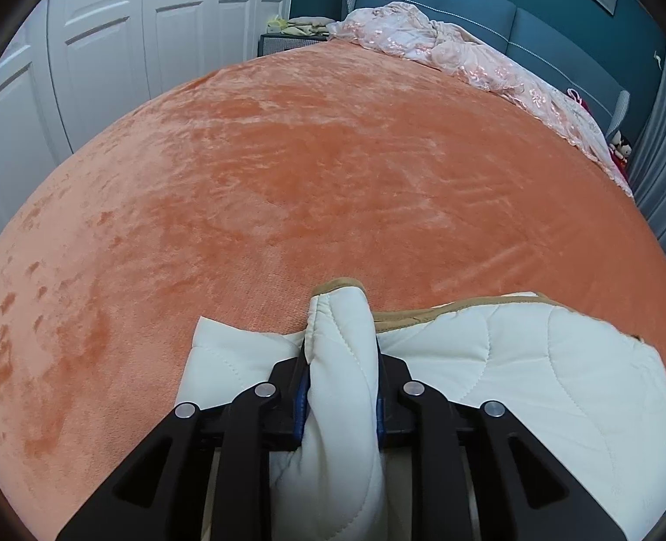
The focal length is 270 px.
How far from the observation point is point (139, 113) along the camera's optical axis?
0.247m

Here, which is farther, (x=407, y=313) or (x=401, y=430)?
(x=407, y=313)

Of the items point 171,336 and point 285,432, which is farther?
point 171,336

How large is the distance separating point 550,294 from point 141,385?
284mm

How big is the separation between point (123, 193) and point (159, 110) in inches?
7.22

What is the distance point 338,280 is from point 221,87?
1.206 feet

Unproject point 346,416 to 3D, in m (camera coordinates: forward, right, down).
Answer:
(0.075, 0.004, 0.045)

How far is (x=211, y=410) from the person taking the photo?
7.0 centimetres

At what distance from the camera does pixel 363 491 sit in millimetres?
60

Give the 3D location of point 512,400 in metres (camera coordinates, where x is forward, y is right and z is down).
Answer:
(0.110, 0.098, 0.072)

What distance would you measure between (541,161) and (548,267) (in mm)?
347

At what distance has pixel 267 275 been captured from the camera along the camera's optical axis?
0.141 m

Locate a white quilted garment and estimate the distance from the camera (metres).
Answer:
(514,379), 0.118 metres

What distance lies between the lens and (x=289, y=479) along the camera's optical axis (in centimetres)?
6.7

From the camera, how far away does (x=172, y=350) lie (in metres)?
0.107

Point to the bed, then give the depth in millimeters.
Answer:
[296, 183], 191 millimeters

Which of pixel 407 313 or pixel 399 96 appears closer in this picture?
pixel 407 313

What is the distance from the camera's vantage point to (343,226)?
0.173 meters

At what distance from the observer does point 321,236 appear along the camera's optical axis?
6.49 inches
